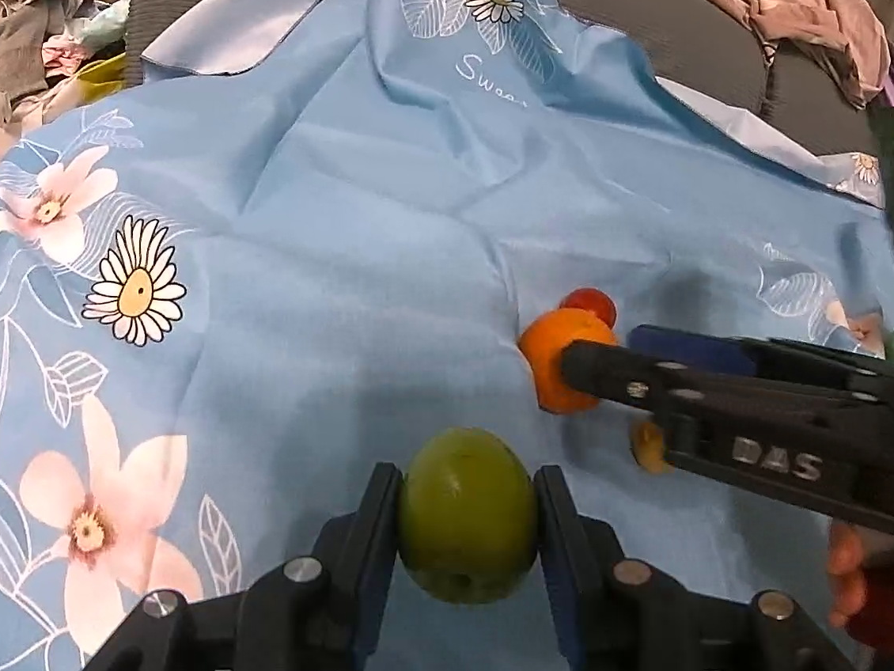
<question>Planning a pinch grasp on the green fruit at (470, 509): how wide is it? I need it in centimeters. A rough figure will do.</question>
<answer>About 3 centimeters</answer>
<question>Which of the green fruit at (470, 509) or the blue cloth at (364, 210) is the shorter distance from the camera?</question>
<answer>The green fruit</answer>
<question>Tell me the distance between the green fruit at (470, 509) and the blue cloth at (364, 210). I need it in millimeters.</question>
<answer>About 168 millimeters</answer>
